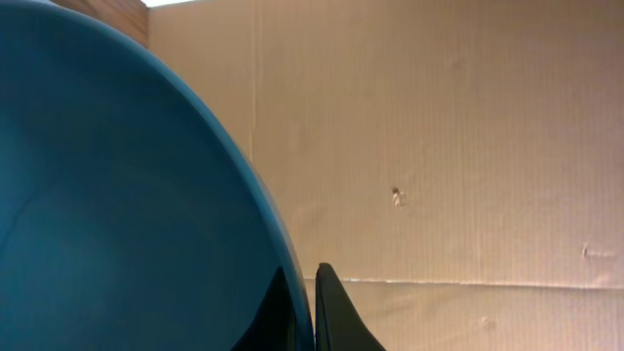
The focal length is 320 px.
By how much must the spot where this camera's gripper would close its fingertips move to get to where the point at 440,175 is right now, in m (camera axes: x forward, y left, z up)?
(0.299, -0.164, 0.033)

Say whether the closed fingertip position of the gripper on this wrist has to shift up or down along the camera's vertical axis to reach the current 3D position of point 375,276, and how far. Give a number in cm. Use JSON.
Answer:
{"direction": "down", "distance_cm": 9.9}

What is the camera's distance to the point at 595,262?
356mm

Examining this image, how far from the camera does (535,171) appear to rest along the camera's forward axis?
0.369 meters

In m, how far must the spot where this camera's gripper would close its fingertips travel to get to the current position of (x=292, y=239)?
0.347

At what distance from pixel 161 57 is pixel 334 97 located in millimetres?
283

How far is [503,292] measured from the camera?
377 millimetres

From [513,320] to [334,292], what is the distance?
0.411 m

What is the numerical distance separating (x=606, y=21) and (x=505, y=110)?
14.1cm

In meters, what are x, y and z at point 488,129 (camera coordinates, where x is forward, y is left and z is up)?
(0.381, -0.218, 0.054)

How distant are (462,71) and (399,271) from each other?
26.3 cm

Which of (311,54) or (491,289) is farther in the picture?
(311,54)

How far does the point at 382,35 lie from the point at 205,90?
0.865 feet

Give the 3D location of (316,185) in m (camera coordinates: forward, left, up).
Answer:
(0.430, -0.010, -0.016)

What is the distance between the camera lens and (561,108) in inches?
14.33

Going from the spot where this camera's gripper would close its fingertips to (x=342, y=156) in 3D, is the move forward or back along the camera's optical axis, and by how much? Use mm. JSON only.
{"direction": "forward", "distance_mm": 327}

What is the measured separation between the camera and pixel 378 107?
0.412 m

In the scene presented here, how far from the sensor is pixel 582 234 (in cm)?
35.8

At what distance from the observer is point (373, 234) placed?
412mm

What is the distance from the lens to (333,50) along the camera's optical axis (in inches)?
16.79

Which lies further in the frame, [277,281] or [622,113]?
[622,113]

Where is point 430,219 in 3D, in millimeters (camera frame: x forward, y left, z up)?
(396, -152, -58)

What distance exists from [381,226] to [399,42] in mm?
239

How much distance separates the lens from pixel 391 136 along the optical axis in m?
0.408
